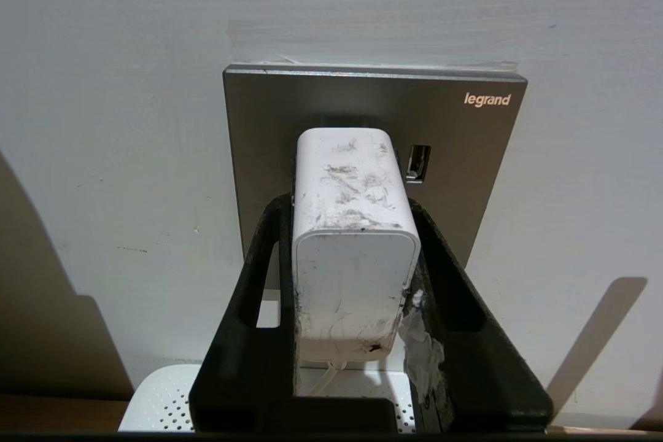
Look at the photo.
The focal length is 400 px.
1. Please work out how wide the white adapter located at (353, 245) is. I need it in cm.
3.0 centimeters.
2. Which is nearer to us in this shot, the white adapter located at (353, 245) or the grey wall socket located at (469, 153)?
The white adapter.
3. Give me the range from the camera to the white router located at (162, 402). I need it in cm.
21.1 centimeters.
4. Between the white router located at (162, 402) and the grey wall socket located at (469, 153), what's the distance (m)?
0.194 meters.
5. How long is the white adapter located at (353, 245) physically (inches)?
2.8 inches.
